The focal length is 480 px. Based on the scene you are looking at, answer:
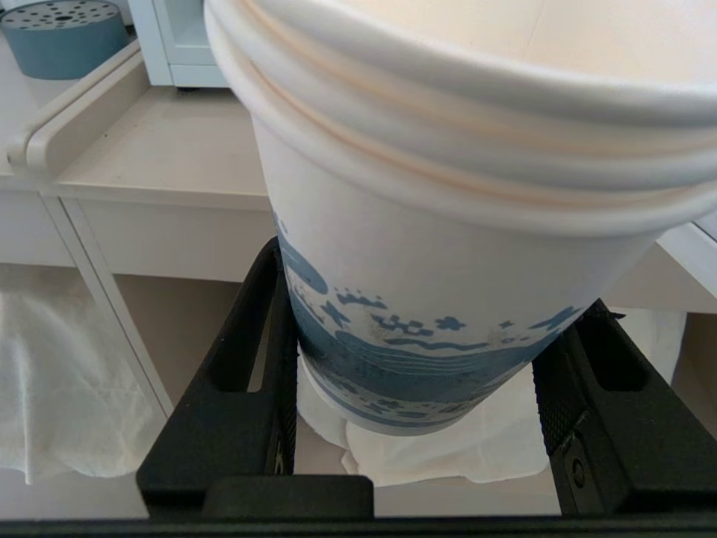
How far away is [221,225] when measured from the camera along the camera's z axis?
392 mm

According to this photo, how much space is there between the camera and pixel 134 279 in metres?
0.503

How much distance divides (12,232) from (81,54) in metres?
0.207

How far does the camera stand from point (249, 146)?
41.4 centimetres

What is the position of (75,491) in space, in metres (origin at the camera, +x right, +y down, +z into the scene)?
(-0.463, 0.364, 0.806)

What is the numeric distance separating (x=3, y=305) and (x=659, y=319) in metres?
0.836

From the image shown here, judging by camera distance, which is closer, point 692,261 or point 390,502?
point 692,261

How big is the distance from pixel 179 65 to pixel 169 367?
1.131 feet

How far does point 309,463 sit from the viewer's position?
710 mm

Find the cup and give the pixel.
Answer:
[456, 225]

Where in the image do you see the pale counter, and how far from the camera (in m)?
(173,149), 0.411 m

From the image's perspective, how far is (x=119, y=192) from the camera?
376mm

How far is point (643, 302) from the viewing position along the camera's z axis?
0.412 metres

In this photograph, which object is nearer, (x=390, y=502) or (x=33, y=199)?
(x=33, y=199)

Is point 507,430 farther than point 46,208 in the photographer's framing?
Yes

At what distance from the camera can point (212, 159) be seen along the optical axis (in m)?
0.400

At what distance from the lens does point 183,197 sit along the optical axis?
37.3cm

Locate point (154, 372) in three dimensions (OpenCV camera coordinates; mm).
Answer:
(-234, 119, 565)

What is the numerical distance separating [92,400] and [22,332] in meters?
0.133
